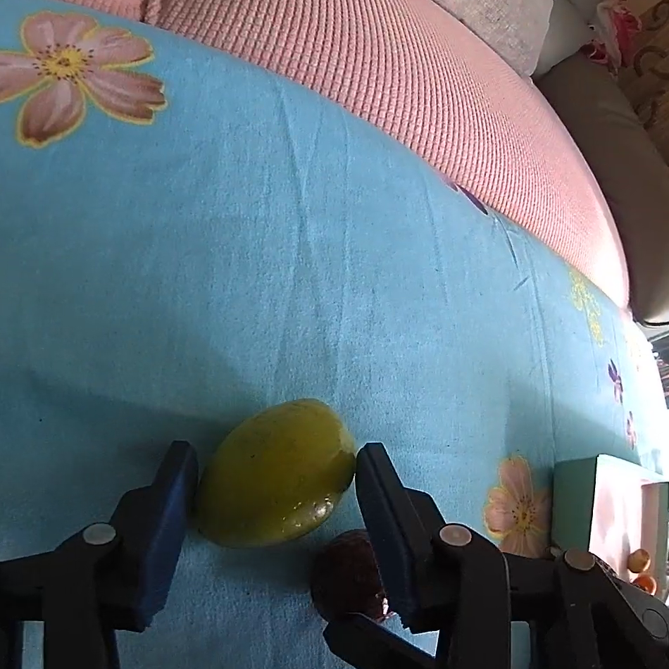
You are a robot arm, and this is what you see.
The length of the green fruit is what? Reply in plain English.
Tip to tip, the green fruit measures about 2 in.
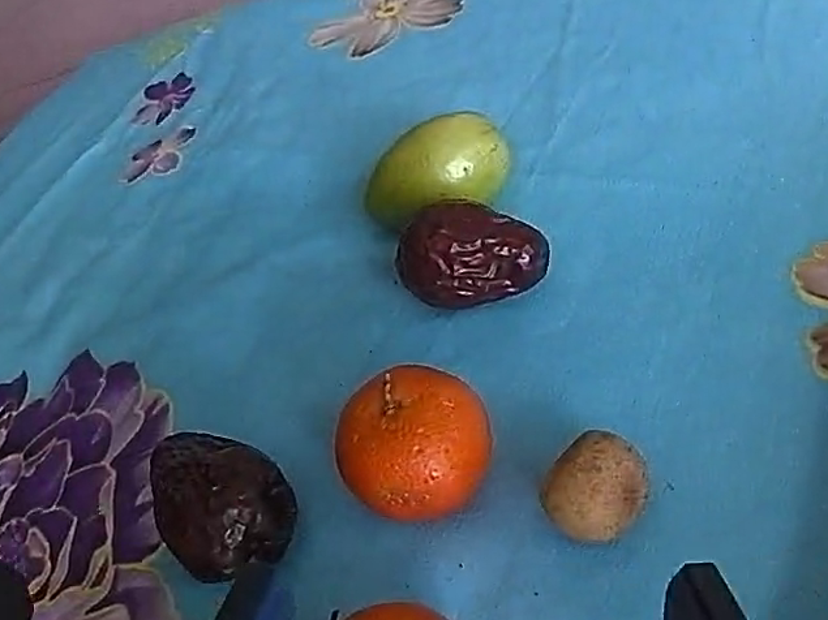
The length of the dark date near [464, 252] is what? Reply in plain English.
Tip to tip, the dark date near [464, 252] measures about 2 in.
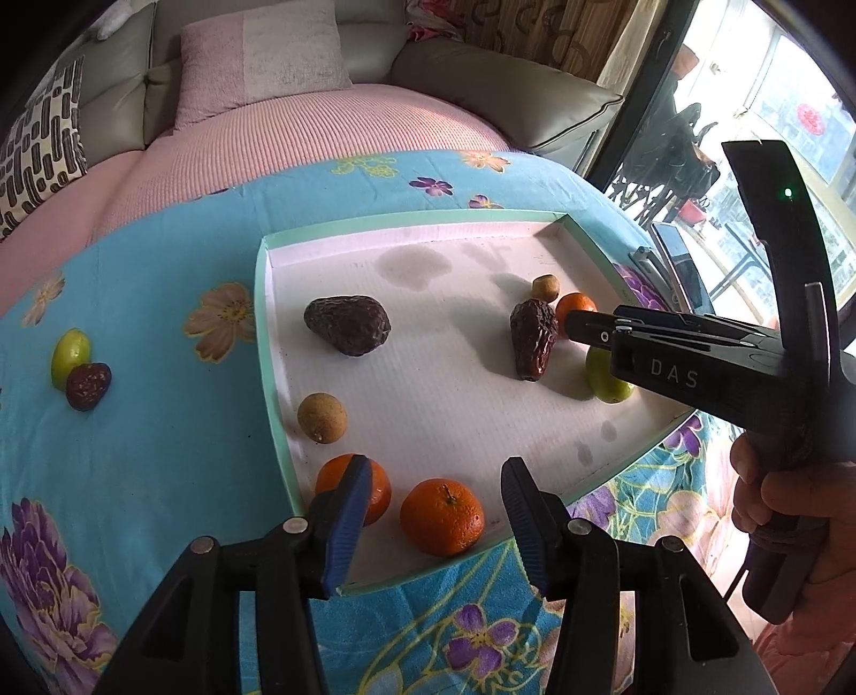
The length of the wrinkled dark red date near [533, 317] is what? Reply in plain English.
Tip to tip, the wrinkled dark red date near [533, 317] measures about 2 in.
